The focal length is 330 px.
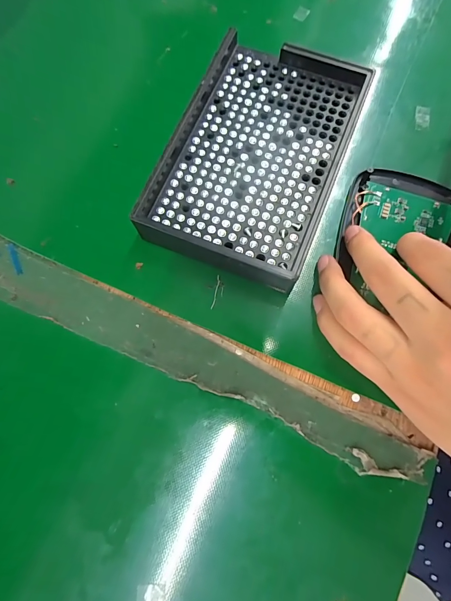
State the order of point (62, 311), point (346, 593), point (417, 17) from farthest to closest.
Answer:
point (417, 17) > point (62, 311) > point (346, 593)

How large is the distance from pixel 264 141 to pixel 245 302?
0.307 ft

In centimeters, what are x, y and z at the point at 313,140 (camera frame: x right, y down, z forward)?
(5.1, -9.2, 18.9)

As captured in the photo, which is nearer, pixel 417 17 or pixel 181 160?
pixel 181 160

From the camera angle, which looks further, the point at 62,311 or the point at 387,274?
the point at 62,311

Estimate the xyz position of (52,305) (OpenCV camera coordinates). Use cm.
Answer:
(-9.4, 0.3, 18.2)

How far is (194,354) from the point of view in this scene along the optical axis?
172 mm

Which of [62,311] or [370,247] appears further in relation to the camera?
[62,311]

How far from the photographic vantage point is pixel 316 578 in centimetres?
14.6

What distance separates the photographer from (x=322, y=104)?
0.194 metres

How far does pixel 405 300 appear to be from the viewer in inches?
5.36

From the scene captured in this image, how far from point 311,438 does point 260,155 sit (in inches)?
6.03

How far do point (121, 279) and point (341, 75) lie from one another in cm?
17.6

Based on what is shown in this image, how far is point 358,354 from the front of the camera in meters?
0.151

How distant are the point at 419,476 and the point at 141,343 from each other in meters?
0.150

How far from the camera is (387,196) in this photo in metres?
0.187

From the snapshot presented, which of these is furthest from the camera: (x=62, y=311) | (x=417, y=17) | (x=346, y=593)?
(x=417, y=17)

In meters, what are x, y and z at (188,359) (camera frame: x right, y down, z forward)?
(-0.019, 0.031, 0.171)

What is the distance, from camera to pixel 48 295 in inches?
7.25

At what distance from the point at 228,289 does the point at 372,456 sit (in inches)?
4.28

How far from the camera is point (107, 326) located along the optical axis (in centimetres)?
17.7

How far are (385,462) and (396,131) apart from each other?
0.627ft

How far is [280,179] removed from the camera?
183 mm
